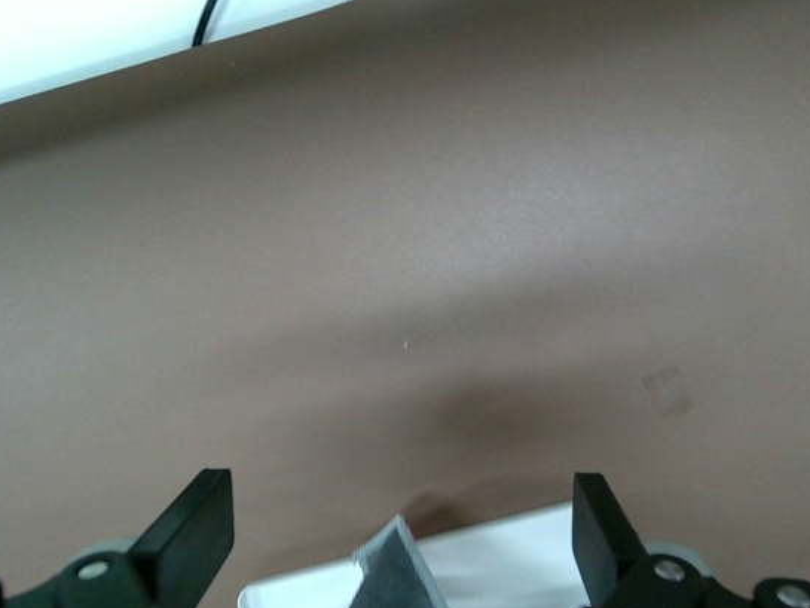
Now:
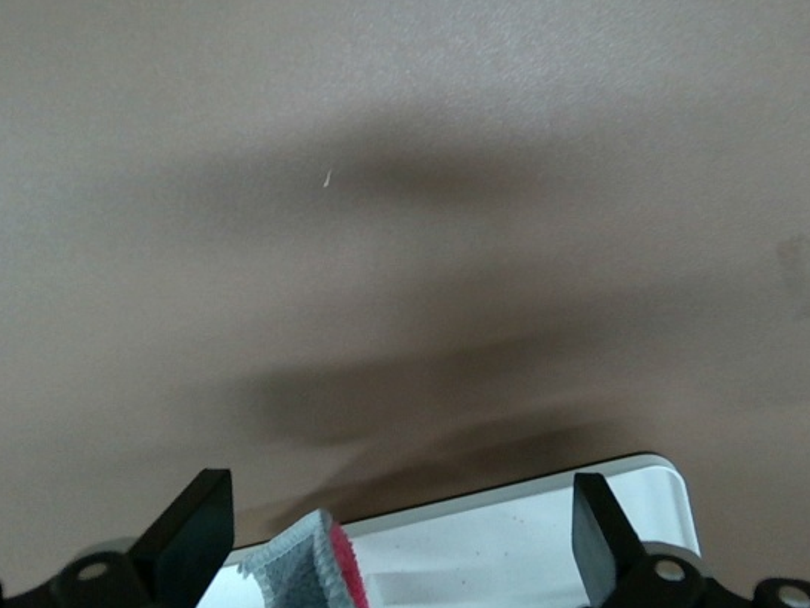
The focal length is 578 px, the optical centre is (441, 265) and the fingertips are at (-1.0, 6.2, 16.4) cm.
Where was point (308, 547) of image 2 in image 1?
[392, 540]
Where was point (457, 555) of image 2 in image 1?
[475, 565]
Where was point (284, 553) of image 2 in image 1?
[376, 547]
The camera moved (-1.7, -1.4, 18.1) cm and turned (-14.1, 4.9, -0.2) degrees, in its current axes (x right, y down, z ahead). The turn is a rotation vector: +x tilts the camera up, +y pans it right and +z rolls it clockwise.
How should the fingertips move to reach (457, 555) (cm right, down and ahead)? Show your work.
In image 1: (475, 565)
Lens distortion: small
Without the rotation = (475, 565) rotated by (14.1, -4.9, 0.2) degrees = (424, 402)
Disparity in y = 402 - 555 = -153 px
Pixels from centre = 402 - 265 = 137 px
Depth = (focal length * move down - pixels from centre * move ahead) / disparity = (578 * (-1.4) - 137 * 18.1) / (-153) = (-809.2 - 2479.7) / (-153) = -3288.9 / (-153) = 21.5 cm
Right of the camera = (x - centre x) * depth / focal length = (457 - 441) * 21.5 / 578 = 0.6 cm
Down from the camera = (y - centre y) * depth / focal length = (555 - 265) * 21.5 / 578 = 10.8 cm
From the fingertips = (right, down, depth) - fingertips = (0.6, 10.8, 21.5) - (-1.0, 6.2, 16.4) = (1.6, 4.6, 5.1) cm
Between the fingers? no
